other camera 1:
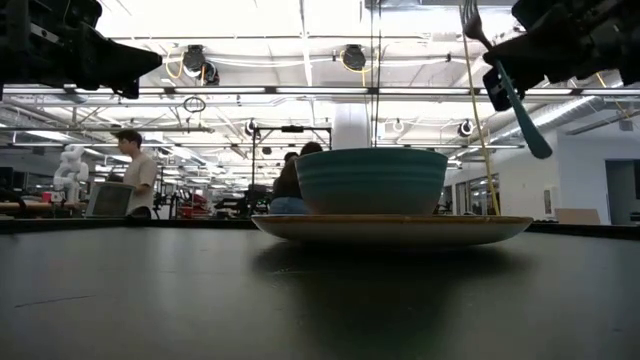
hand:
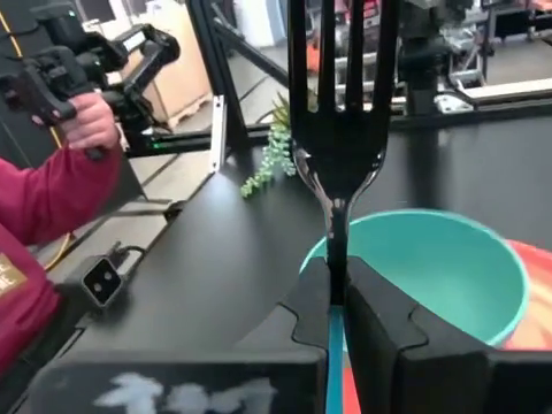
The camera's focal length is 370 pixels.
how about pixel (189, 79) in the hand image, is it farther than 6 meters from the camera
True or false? false
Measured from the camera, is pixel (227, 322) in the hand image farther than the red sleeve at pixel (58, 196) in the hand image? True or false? false
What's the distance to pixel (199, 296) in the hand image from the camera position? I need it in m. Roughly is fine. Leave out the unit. 0.41
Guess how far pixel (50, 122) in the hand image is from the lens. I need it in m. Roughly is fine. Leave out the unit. 0.63
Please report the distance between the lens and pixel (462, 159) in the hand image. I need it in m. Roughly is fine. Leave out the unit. 0.52
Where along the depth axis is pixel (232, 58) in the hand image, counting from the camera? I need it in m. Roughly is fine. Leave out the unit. 0.69
